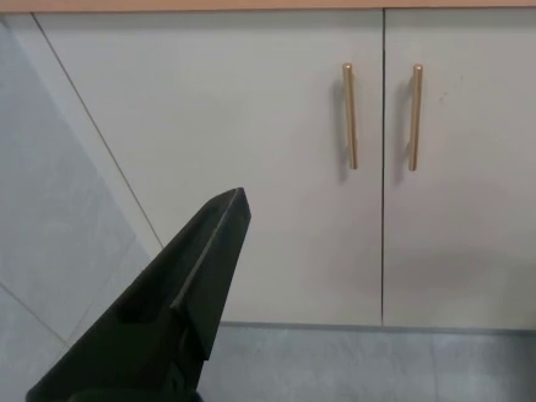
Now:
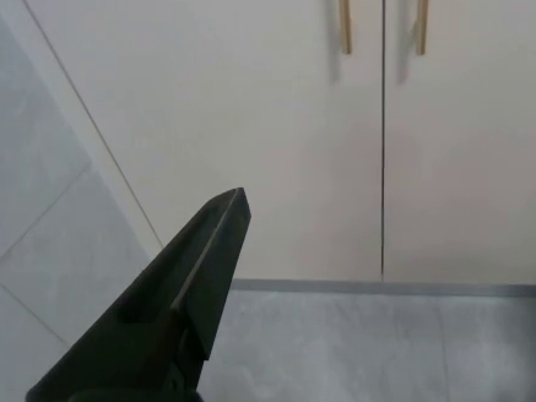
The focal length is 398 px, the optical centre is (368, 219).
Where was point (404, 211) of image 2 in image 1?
[401, 273]
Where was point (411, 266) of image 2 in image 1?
[407, 314]
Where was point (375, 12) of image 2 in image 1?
[376, 136]
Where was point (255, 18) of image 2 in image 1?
[278, 138]
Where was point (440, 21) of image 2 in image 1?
[429, 142]
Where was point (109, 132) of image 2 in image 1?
[151, 214]
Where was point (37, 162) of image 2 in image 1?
[95, 245]
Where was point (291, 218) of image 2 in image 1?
[303, 278]
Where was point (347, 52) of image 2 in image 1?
[353, 166]
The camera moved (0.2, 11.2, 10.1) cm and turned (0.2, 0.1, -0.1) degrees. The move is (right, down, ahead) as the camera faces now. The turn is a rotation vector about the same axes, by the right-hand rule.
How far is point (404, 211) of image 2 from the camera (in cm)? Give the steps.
Match in image 1: (401, 273)
Lens distortion: small
Without the rotation = (401, 273) rotated by (-0.2, -0.1, 0.1) degrees = (400, 274)
Disparity in y = 274 - 211 = 63 px
Pixels from centre = 274 - 219 = 55 px
Depth = (focal length * move down - pixels from centre * move ahead) / disparity = (398 * 11.2 - 55 * 10.1) / 63 = (4457.6 - 555.5) / 63 = 3902.1 / 63 = 61.9 cm
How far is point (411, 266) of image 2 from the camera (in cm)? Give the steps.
Match in image 1: (407, 314)
Lens distortion: small
Without the rotation = (407, 314) rotated by (-0.2, -0.1, 0.1) degrees = (406, 316)
Disparity in y = 316 - 266 = 50 px
Pixels from centre = 316 - 219 = 97 px
Depth = (focal length * move down - pixels from centre * move ahead) / disparity = (398 * 11.2 - 97 * 10.1) / 50 = (4457.6 - 979.7) / 50 = 3477.9 / 50 = 69.6 cm
